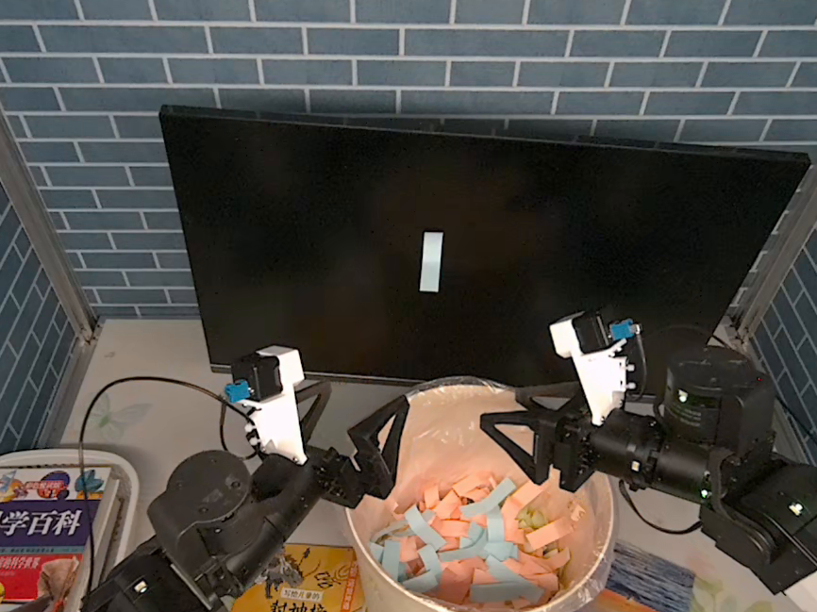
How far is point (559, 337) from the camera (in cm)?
58.0
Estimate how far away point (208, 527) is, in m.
0.458
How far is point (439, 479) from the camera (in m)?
0.876
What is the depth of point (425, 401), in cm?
75.1
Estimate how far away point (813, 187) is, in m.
1.039
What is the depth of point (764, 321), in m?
1.237
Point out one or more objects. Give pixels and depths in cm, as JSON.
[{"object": "pile of discarded sticky notes", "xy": [476, 541], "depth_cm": 80.4}, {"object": "black computer monitor", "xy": [391, 251], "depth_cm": 74.5}]
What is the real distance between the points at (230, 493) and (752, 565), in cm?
36.2
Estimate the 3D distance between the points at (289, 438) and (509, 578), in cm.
37.6
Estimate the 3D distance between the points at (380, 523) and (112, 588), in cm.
39.5
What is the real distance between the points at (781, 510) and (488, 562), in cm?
38.3
